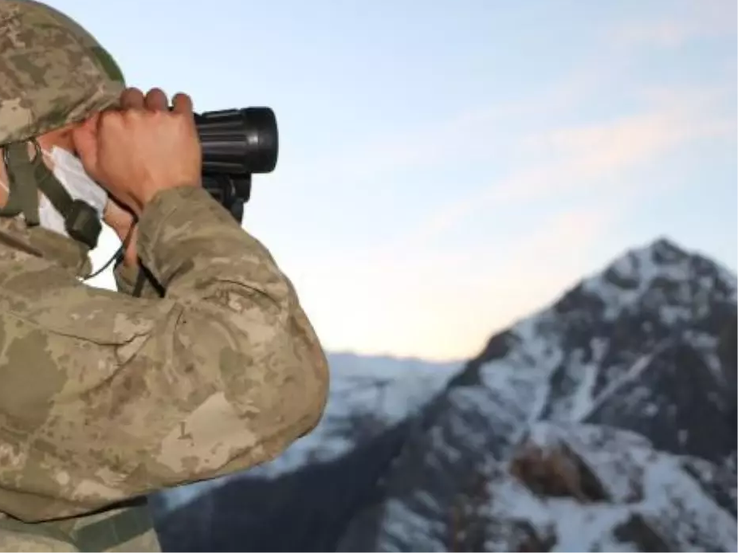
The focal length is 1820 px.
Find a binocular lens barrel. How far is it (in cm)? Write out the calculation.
Location: (239, 141)
Edge pixels: (201, 140), (278, 141)
Apparent span = √((278 - 201)² + (141 - 140)²) = 77 px
Real span ≈ 8.0 cm
Depth = focal length · real span / apparent span = 1820 · 8.0 / 77 = 189.1 cm
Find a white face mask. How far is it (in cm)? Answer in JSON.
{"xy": [70, 184], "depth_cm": 189.0}
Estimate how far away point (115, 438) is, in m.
1.624
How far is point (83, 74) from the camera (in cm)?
192.4
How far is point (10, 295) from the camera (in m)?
1.658
